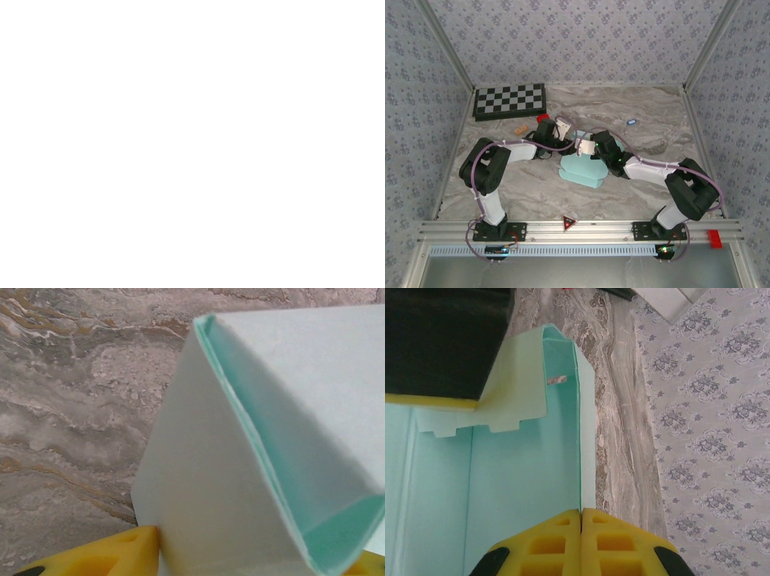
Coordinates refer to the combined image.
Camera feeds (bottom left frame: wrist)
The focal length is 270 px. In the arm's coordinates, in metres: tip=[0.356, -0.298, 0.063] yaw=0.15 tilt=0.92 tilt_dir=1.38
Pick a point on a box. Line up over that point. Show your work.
Box: pixel (219, 500)
Spot straight below the gripper: (212, 540)
Gap right in the picture ≈ -0.015 m, after correcting for the viewing angle (in raw pixels, the point is right of the landing spot)
Gap up in the picture ≈ 0.006 m
Picture right, in the arm's axes = (cos(yaw), sin(yaw)) = (cos(0.15), sin(0.15)) = (0.989, 0.149)
Picture up, in the arm's axes = (-sin(yaw), cos(yaw)) = (-0.149, 0.989)
Move = gap right × picture right + gap up × picture up = -0.015 × (0.989, 0.149) + 0.006 × (-0.149, 0.989) = (-0.016, 0.004) m
Target = tip + move = (0.356, -0.298) + (-0.016, 0.004) = (0.340, -0.294) m
Length of the move = √((-0.016)² + 0.004²) = 0.016 m
Lined up already (within 0.02 m)? 0.016 < 0.02, so yes
